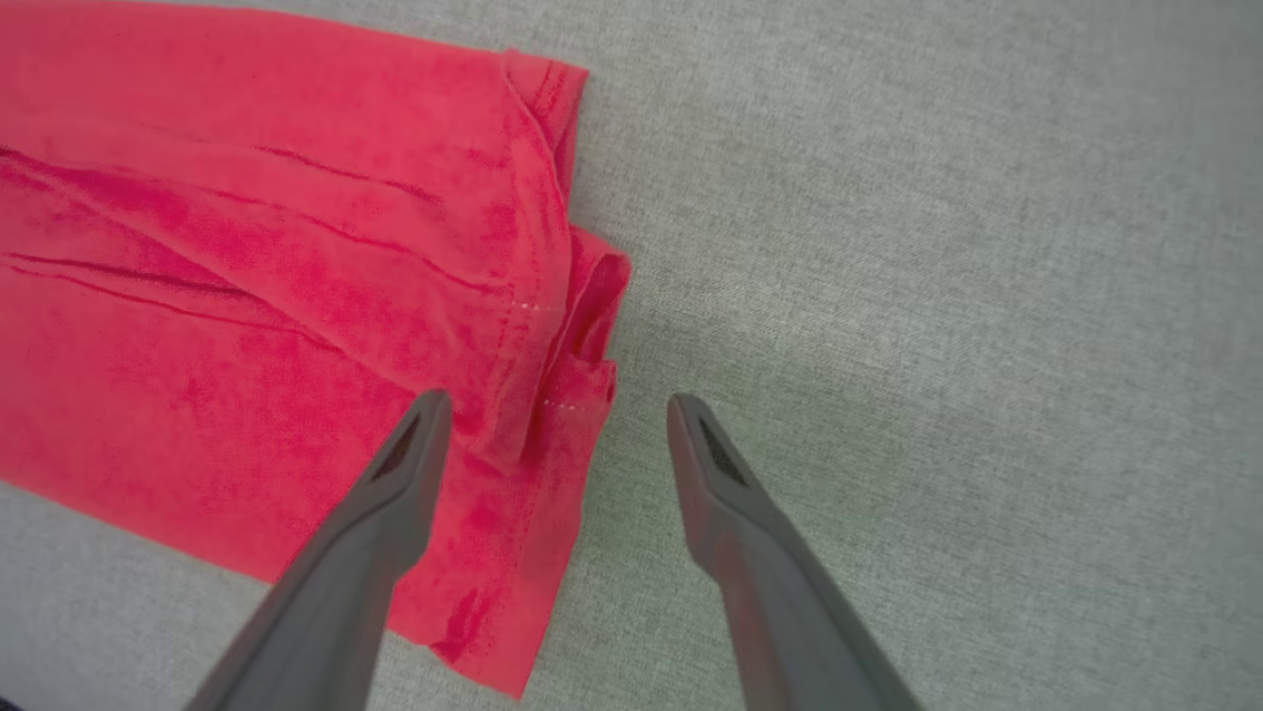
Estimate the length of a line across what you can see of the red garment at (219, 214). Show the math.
Physical size ~ 16.9 cm
Endpoints: (165, 543), (253, 11)
Size in the image = sqrt((253 - 165)**2 + (543 - 11)**2) = 539 px
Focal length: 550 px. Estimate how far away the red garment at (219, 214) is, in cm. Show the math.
Distance from the camera = focal length * physical size / size in the image = 550 * 16.9 / 539 = 17.2 cm
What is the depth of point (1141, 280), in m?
0.150
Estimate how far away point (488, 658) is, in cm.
14.3
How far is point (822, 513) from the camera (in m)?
0.149
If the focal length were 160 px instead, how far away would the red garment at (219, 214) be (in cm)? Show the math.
Distance from the camera = focal length * physical size / size in the image = 160 * 16.9 / 539 = 5.0 cm
